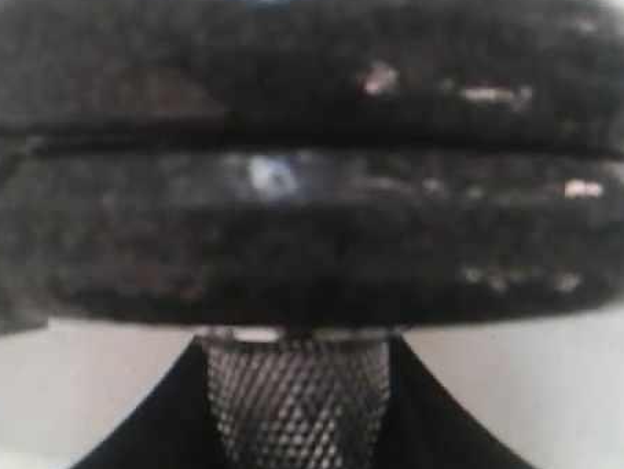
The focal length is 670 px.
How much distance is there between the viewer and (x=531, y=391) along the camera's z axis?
157 millimetres

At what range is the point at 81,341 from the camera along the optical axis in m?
0.141

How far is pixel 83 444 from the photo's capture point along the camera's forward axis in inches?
5.52

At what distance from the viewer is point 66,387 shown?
14.0 centimetres

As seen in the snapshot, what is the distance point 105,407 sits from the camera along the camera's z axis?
0.462 ft

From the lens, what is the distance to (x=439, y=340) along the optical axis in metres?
0.153

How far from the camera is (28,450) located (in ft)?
0.454

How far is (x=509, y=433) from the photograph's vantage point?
0.510 ft

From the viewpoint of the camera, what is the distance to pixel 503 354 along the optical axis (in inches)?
6.13
